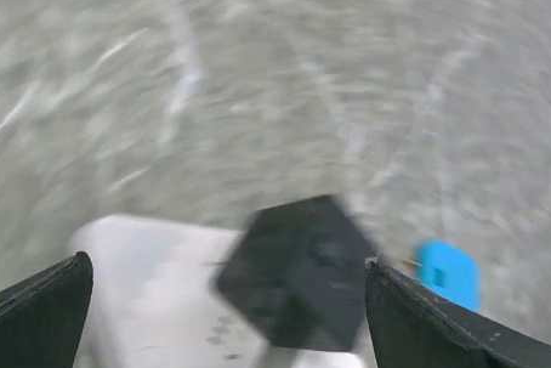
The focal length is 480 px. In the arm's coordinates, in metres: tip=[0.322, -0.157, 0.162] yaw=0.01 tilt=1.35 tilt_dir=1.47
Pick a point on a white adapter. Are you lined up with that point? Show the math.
White adapter: at (179, 352)
Spot straight below the gripper: (146, 327)
Gap right in the picture ≈ 0.019 m
Gap up in the picture ≈ -0.009 m
Picture right, in the arm's axes = (cos(yaw), sin(yaw)) = (cos(0.01), sin(0.01)) = (1.000, 0.010)
Picture up, in the arm's axes = (-sin(yaw), cos(yaw)) = (-0.010, 1.000)
Move = gap right · picture right + gap up · picture up = 0.019 · (1.000, 0.010) + (-0.009) · (-0.010, 1.000) = (0.019, -0.009) m
Goal = tip + move = (0.322, -0.157) + (0.019, -0.009) = (0.341, -0.166) m
Length of the move = √(0.019² + (-0.009)²) = 0.021 m
Lined up (within 0.02 m)? 0.021 ≥ 0.02, so no
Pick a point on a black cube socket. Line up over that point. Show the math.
Black cube socket: at (291, 276)
Spot straight below the gripper: (146, 327)
Gap right in the picture ≈ 0.049 m
Gap up in the picture ≈ 0.018 m
Picture right, in the arm's axes = (cos(yaw), sin(yaw)) = (cos(0.01), sin(0.01)) = (1.000, 0.010)
Picture up, in the arm's axes = (-sin(yaw), cos(yaw)) = (-0.010, 1.000)
Move = gap right · picture right + gap up · picture up = 0.049 · (1.000, 0.010) + 0.018 · (-0.010, 1.000) = (0.049, 0.018) m
Goal = tip + move = (0.322, -0.157) + (0.049, 0.018) = (0.371, -0.139) m
Length of the move = √(0.049² + 0.018²) = 0.052 m
Already lined up (within 0.02 m)? 0.052 ≥ 0.02, so no
